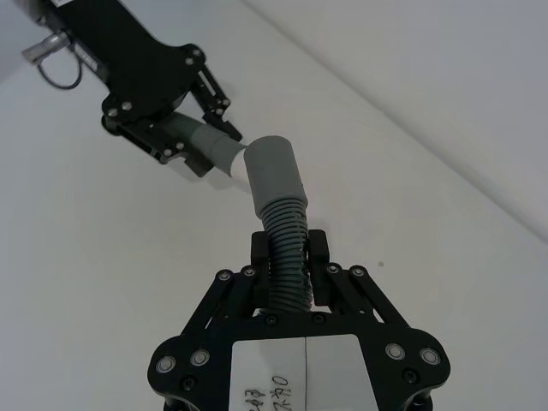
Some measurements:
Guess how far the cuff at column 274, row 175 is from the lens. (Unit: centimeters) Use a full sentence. In this image, the depth of the cuff at column 274, row 175 is roughly 17.4 cm.
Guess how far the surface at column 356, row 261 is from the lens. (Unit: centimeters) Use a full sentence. In this image, the depth of the surface at column 356, row 261 is roughly 27.6 cm.
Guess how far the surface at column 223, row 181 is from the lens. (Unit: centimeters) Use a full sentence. In this image, the depth of the surface at column 223, row 181 is roughly 31.8 cm.
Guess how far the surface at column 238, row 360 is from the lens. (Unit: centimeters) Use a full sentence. In this image, the depth of the surface at column 238, row 360 is roughly 10.3 cm.
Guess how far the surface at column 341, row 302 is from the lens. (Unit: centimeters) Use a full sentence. In this image, the depth of the surface at column 341, row 302 is roughly 14.1 cm.
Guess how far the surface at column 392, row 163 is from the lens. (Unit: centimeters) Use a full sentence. In this image, the depth of the surface at column 392, row 163 is roughly 34.4 cm.
